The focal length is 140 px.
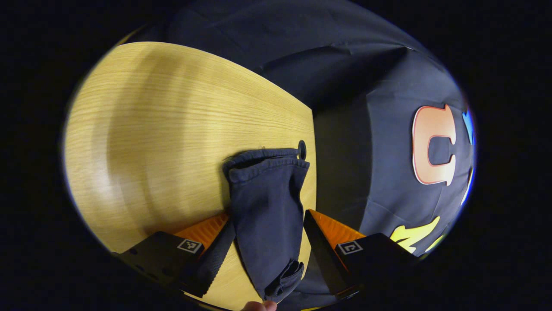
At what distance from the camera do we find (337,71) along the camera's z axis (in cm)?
34.6

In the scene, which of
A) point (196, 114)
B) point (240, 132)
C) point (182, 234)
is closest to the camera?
point (182, 234)

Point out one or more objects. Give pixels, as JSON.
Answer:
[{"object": "jeans", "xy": [267, 203]}, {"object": "table", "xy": [164, 121]}, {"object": "cuffs", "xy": [265, 166]}]

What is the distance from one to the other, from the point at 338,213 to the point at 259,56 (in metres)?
0.67

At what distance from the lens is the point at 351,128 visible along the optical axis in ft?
1.21

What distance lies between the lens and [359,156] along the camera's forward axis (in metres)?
0.36

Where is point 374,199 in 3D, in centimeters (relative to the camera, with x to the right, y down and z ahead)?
(30.9, 14.4, 33.0)

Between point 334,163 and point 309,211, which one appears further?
point 334,163

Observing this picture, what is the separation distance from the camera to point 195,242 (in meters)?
0.07

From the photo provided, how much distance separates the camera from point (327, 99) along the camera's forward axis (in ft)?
1.34

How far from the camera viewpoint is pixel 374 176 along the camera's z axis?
1.083 ft

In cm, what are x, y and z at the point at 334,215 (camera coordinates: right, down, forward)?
(20.9, 23.1, 42.0)

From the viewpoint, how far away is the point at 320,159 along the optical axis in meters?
0.45

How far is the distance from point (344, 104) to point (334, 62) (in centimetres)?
18.2

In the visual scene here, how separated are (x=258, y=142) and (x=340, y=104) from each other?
344 mm

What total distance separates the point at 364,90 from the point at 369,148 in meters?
0.21

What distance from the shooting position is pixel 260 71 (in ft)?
1.38

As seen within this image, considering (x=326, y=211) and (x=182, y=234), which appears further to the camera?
(x=326, y=211)
